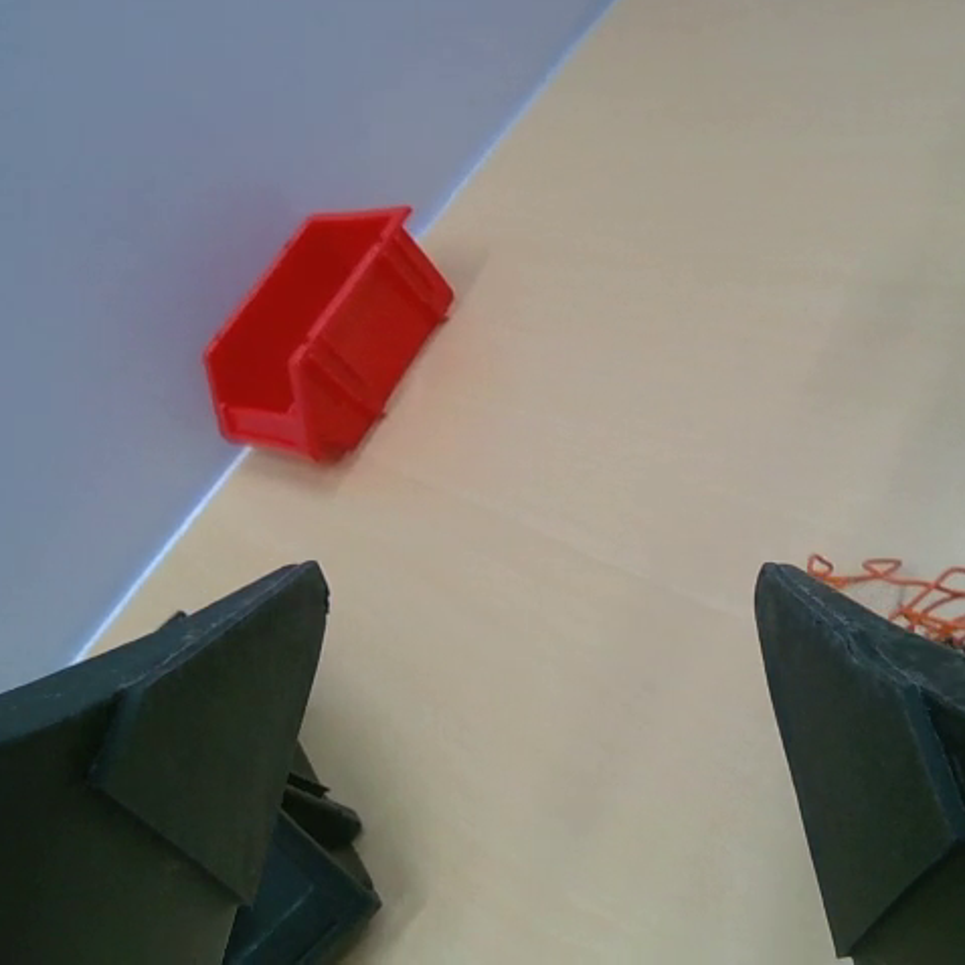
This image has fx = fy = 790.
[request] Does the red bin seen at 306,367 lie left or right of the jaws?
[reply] Left, judging by the image.
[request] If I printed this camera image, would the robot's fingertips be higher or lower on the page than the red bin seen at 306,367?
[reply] The robot's fingertips are lower in the camera image.
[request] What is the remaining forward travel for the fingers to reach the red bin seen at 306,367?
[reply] That'd be 29.2 centimeters.
